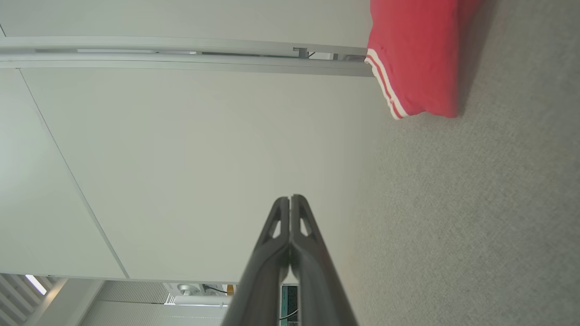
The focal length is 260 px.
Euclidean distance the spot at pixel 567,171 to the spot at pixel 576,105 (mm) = 31
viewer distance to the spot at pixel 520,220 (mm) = 144
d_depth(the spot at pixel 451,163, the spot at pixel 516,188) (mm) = 58
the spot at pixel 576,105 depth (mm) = 112
